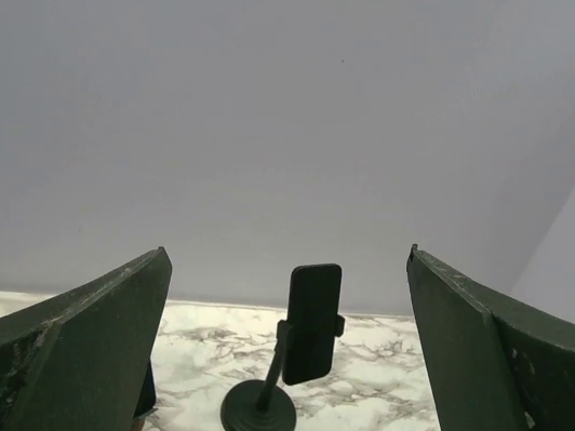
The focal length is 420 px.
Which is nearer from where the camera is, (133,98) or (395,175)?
(133,98)

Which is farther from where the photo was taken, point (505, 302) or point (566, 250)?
point (566, 250)

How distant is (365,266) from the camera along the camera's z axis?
2.914 ft

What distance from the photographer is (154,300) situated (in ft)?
0.457

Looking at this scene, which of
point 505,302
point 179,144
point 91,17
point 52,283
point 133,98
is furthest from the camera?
point 52,283

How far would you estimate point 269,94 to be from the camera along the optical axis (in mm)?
676

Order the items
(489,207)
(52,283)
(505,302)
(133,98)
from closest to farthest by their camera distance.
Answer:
(505,302), (133,98), (52,283), (489,207)

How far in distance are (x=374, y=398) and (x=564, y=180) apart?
2.099 feet

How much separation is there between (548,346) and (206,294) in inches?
31.45

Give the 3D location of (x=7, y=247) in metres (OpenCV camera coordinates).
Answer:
(-0.451, 0.052, 0.694)

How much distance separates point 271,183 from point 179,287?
0.876 feet

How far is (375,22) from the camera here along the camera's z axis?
25.93 inches

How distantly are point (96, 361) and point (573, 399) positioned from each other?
0.097 metres

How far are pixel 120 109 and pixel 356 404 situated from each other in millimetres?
599

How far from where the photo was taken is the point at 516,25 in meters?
0.714

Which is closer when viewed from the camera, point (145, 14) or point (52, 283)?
point (145, 14)

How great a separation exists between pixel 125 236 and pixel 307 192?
324 millimetres

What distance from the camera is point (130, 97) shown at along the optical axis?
63.1cm

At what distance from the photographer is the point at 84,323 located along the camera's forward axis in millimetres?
97

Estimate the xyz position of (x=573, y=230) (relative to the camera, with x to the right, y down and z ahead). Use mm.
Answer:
(642, 34, 916)

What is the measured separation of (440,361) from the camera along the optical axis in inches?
4.54

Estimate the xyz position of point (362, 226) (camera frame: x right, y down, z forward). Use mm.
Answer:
(150, 21, 840)

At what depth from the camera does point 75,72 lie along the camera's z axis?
0.599 metres
